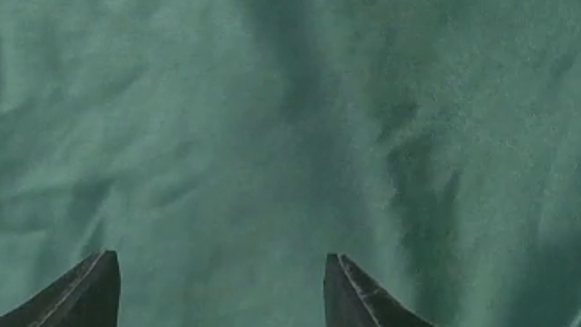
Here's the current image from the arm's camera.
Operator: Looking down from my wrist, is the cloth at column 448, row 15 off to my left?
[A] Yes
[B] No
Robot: B
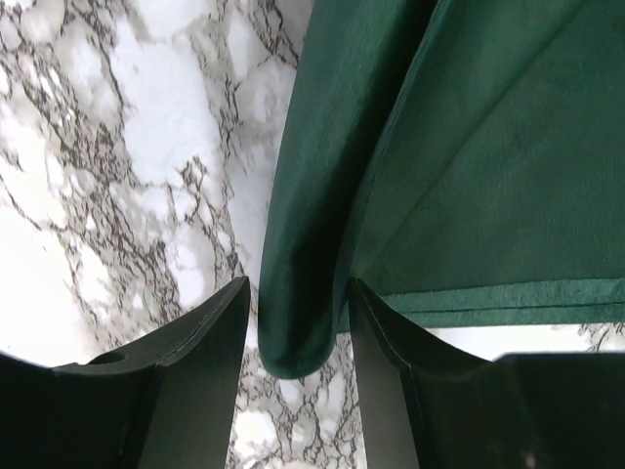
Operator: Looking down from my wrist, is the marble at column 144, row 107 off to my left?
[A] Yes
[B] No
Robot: A
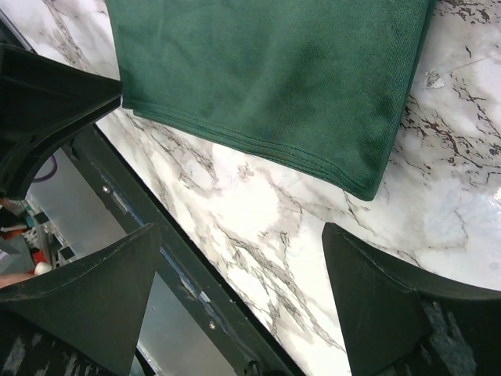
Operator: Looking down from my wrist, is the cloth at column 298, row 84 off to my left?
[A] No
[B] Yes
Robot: A
